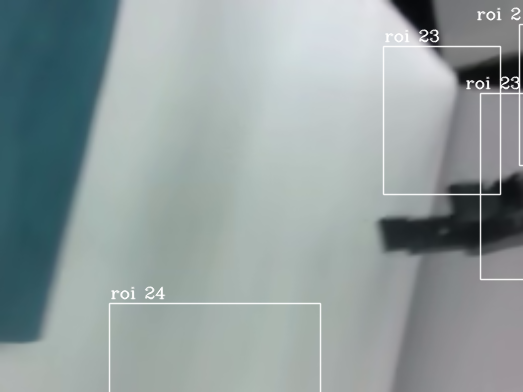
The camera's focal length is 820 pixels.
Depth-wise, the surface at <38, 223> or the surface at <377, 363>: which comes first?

That would be the surface at <38, 223>.

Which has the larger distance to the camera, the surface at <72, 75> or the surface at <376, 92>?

The surface at <376, 92> is the farther one.

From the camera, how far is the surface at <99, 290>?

I'd estimate 17.8 inches.

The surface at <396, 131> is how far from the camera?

Estimated at 30.7 inches.

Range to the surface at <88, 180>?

Estimated at 16.9 inches.

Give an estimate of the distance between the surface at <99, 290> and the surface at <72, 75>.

It comes to 4.8 inches.

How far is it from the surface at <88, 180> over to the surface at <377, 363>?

Roughly 19.1 inches.

